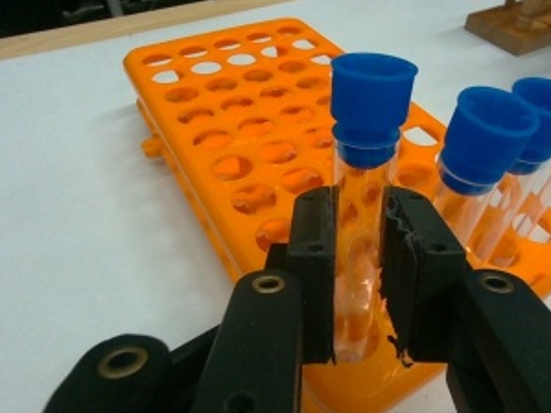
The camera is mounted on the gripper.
Give me the depth of the spot at pixel column 164, row 229. Report lengths in centimetres. Round it. Just the number. 22
From the camera's point of view, is the spot at pixel column 35, row 401 or the spot at pixel column 369, row 362 farther away? spot at pixel column 35, row 401
Find the distance between the spot at pixel column 117, row 168 and the spot at pixel column 10, row 251. Report lengths in centimetres. Round it. Just the number. 7
Depth check: which is nearer the camera, the spot at pixel column 117, row 168 or the spot at pixel column 404, row 183? spot at pixel column 404, row 183
Give me the range from the camera to the spot at pixel column 10, row 251. Report lengths in centimetres. Round it. Just the number. 21
Distance, the spot at pixel column 164, row 229 to the spot at pixel column 35, row 401? Report lengths in centimetres. Round it. Just the number. 9
Please report the distance between the lens and the spot at pixel column 341, row 238. Report lengths in centimetres. Round it. Just the number. 9
